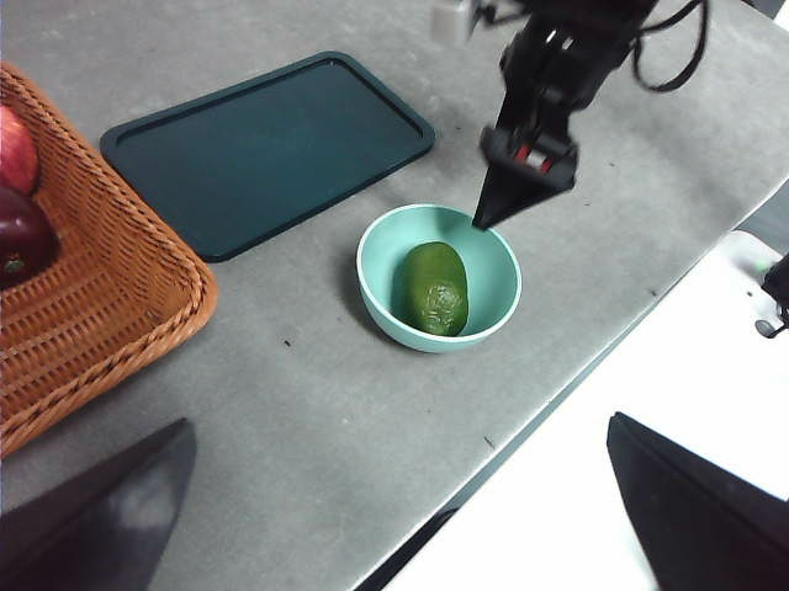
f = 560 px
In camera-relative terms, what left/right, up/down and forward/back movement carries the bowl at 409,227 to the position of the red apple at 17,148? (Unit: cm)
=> 26.6 cm left / 4.7 cm up / 5.4 cm back
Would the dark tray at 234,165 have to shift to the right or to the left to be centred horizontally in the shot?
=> right
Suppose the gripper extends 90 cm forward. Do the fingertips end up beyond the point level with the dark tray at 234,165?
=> yes
